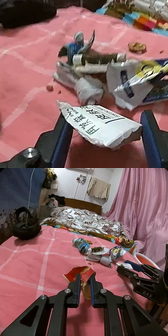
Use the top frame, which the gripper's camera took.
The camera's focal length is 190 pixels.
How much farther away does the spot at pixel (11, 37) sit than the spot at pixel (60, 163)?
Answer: 229 millimetres
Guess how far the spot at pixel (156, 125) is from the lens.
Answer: 101 millimetres
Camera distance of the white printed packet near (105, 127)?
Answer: 106 millimetres
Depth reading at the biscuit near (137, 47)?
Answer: 277 millimetres
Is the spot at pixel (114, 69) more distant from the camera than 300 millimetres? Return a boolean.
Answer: false
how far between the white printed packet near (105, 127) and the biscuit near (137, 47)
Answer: 200 millimetres
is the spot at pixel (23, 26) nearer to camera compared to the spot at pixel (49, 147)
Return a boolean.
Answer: false
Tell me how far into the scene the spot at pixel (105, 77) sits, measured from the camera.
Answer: 172 millimetres
